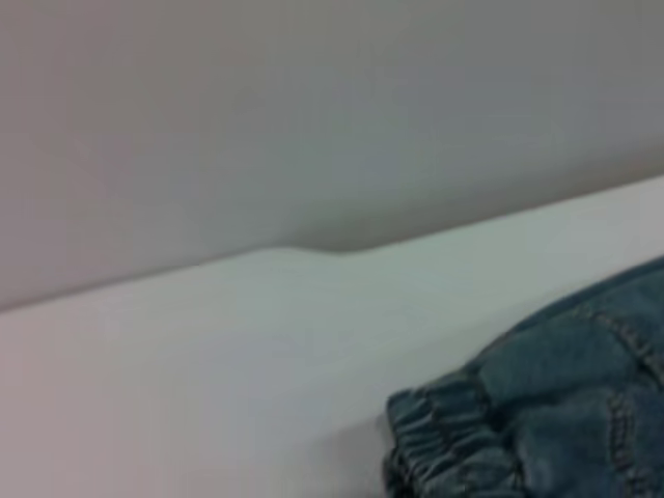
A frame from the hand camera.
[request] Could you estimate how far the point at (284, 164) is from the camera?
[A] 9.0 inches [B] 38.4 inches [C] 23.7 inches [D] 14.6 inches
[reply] D
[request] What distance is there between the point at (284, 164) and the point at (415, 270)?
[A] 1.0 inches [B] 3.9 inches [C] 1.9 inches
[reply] B
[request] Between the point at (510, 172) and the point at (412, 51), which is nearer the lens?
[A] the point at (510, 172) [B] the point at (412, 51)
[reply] B
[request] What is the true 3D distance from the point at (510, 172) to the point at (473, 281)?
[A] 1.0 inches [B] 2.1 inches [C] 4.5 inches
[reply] C
